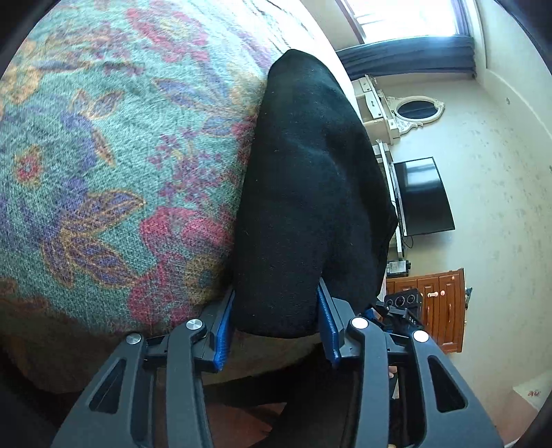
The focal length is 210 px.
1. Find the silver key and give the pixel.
There isn't a silver key in this view.
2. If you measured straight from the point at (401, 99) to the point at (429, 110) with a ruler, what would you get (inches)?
The distance of the point at (401, 99) from the point at (429, 110) is about 19.3 in.
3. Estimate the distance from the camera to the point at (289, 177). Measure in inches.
The range from the camera to the point at (289, 177) is 4.4 in.
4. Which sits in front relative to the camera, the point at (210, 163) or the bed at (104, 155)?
Of the point at (210, 163) and the bed at (104, 155), the one in front from the camera's view is the bed at (104, 155).
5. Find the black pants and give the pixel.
(304, 193)
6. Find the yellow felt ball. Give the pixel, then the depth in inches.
I can't see the yellow felt ball here.
